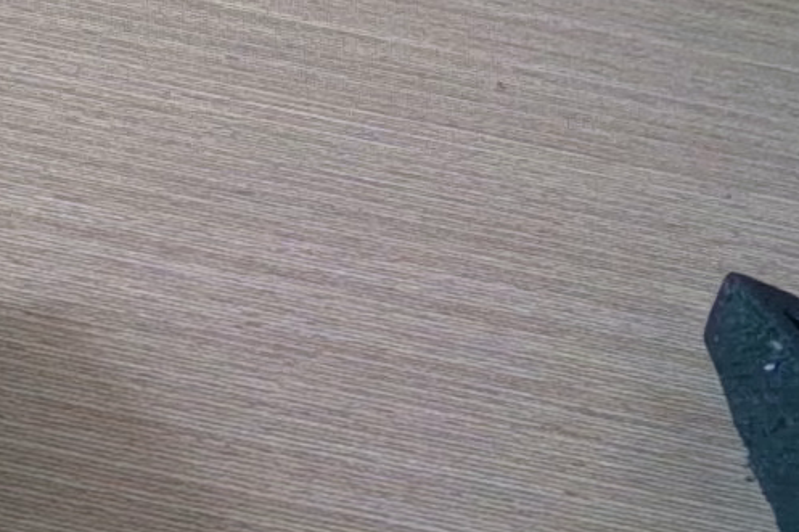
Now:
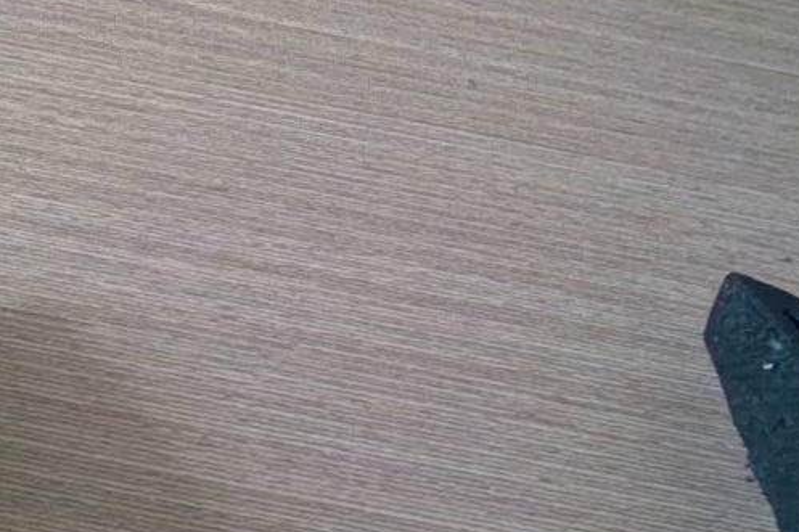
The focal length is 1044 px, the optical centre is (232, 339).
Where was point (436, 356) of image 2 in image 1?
[461, 365]
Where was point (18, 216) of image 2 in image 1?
[42, 218]
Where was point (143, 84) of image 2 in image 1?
[169, 85]
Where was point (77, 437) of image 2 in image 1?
[100, 445]
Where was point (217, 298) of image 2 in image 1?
[242, 304]
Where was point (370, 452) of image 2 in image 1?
[394, 463]
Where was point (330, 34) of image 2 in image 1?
[357, 35]
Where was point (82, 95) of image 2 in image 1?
[107, 96]
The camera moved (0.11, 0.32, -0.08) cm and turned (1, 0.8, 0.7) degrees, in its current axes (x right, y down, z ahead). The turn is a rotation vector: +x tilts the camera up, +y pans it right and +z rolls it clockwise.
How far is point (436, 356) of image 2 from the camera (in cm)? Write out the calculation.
Match in image 1: (461, 365)
Lens distortion: small
Without the rotation = (461, 365) rotated by (-1, -0.8, -0.7) degrees = (446, 380)
Shift in y = 380 - 356 = 24 px
Pixels from centre = 380 - 339 = 41 px
Depth = (focal length · move down - pixels from centre · move ahead) / shift = (1044 · 0.32 - 41 · (-0.08)) / 24 = (334.08 - (-3.28)) / 24 = 337.36 / 24 = 14.1 cm
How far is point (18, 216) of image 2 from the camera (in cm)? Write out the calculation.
Match in image 1: (42, 218)
Lens distortion: small
Without the rotation = (42, 218) rotated by (-1, -0.8, -0.7) degrees = (26, 239)
Shift in y = 239 - 216 = 23 px
Pixels from centre = 239 - 339 = -100 px
Depth = (focal length · move down - pixels from centre · move ahead) / shift = (1044 · 0.32 - (-100) · (-0.08)) / 23 = (334.08 - 8) / 23 = 326.08 / 23 = 14.2 cm
